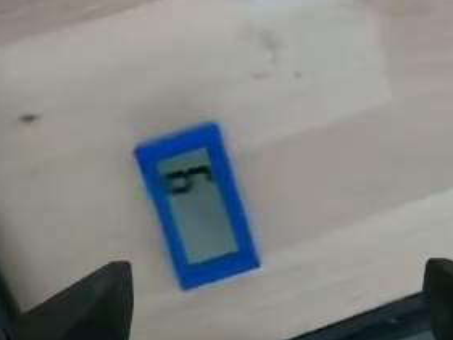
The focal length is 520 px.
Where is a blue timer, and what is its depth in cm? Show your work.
Location: (182, 158)
Edge pixels: (175, 134), (220, 278)
Span in the image = √((220 − 175)² + (278 − 134)²) = 151 px
Real span ≈ 6.2 cm
Depth = focal length × real span ÷ span in the image = 520 × 6.2 ÷ 151 = 21.4 cm
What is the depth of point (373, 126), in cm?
22.3
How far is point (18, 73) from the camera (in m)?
0.199
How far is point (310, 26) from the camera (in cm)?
21.0
